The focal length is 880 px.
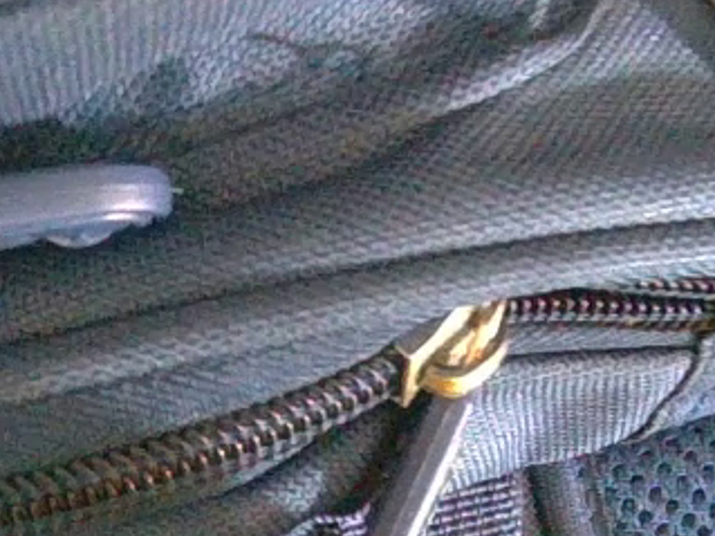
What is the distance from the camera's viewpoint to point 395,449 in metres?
0.09

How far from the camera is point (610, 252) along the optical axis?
0.08m

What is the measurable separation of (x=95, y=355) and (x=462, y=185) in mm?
34

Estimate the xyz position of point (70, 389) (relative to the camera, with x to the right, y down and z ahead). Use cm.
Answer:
(-2.4, 1.0, 7.2)

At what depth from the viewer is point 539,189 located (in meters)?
0.08

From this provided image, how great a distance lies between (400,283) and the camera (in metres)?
0.08

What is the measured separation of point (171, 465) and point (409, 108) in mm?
38

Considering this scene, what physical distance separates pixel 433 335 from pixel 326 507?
0.87 inches

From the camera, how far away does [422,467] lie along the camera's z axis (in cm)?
8.7

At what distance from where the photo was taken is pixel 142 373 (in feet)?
0.24

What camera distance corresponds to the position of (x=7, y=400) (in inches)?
2.77

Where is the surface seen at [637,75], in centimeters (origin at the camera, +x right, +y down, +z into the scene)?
(2.7, -1.9, 8.8)

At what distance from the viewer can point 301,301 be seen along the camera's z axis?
0.07 m

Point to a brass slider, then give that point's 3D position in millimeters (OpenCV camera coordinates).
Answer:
[451, 355], at (9, 8, 84)
